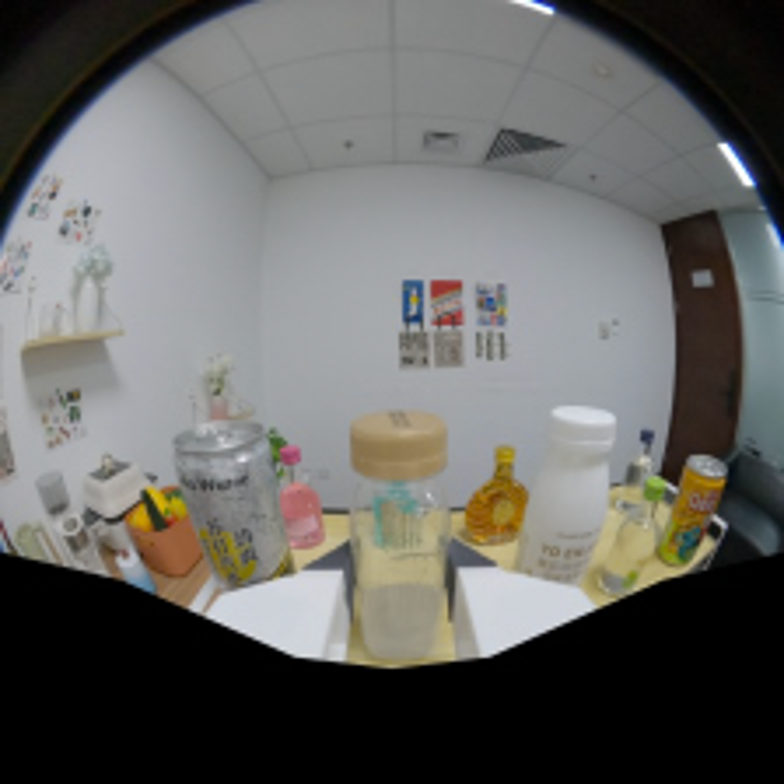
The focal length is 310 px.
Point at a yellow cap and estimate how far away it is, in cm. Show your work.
Pixel: (386, 446)
Opposite edges: (351, 444), (446, 444)
Size in pixels = 446 - 351 = 95 px
Physical size ≈ 2.9 cm
Distance = focal length × physical size / size in pixels = 310 × 2.9 / 95 = 9.5 cm
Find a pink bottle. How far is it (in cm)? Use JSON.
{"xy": [299, 505], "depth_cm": 25.0}
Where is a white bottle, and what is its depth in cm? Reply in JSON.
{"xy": [568, 509], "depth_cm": 13.0}
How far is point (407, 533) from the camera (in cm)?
9.1
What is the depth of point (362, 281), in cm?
187.9
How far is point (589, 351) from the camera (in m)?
1.93
